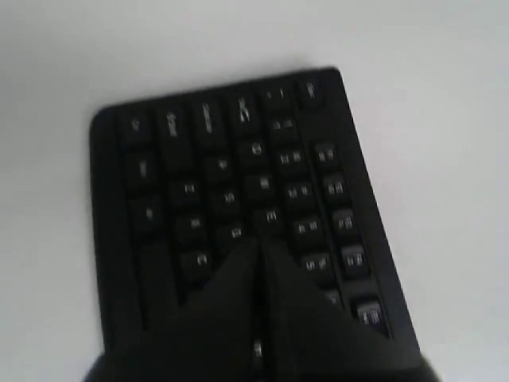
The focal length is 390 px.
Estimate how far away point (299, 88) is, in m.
0.21
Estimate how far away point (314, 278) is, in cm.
19.0
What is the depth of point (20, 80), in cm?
22.4
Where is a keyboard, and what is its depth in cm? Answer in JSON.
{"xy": [200, 170], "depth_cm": 20.1}
